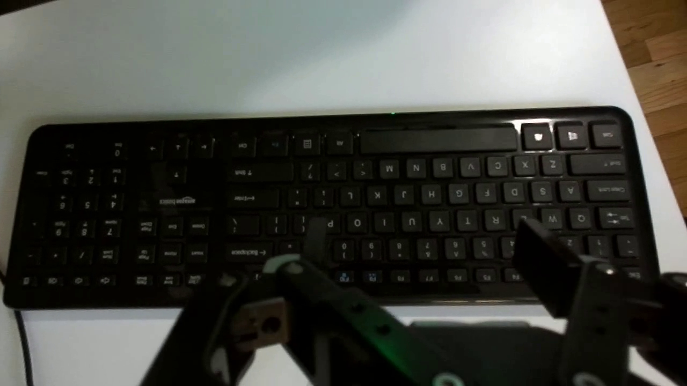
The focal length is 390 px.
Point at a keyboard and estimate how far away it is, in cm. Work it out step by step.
Location: (163, 202)
Endpoints: (15, 220), (647, 202)
Apparent span = √((647 − 15)² + (220 − 202)²) = 632 px
Real span ≈ 44.6 cm
Depth = focal length × real span ÷ apparent span = 390 × 44.6 ÷ 632 = 27.5 cm
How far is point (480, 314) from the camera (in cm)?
27.7
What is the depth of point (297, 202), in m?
0.278
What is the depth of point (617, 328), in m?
0.086
